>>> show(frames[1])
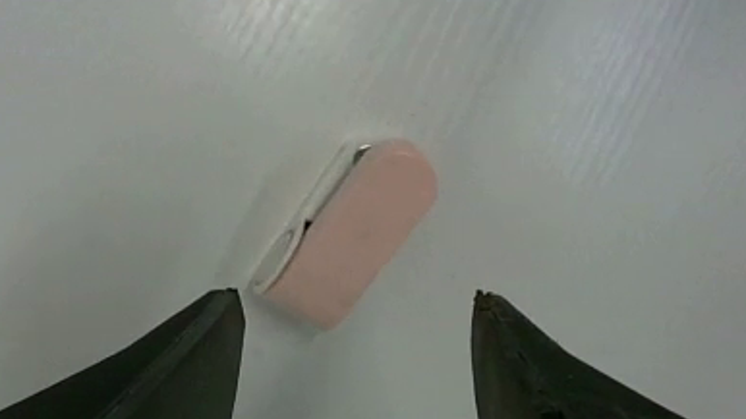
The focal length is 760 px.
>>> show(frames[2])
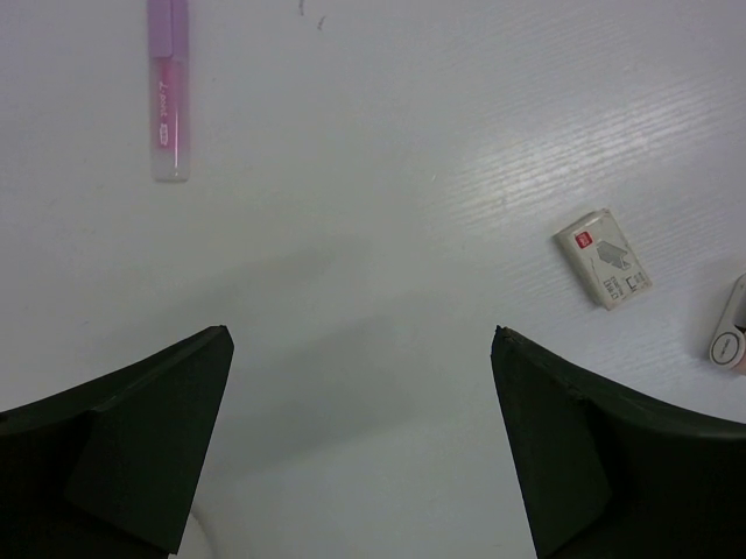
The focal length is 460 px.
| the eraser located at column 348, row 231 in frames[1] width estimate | 35 mm |
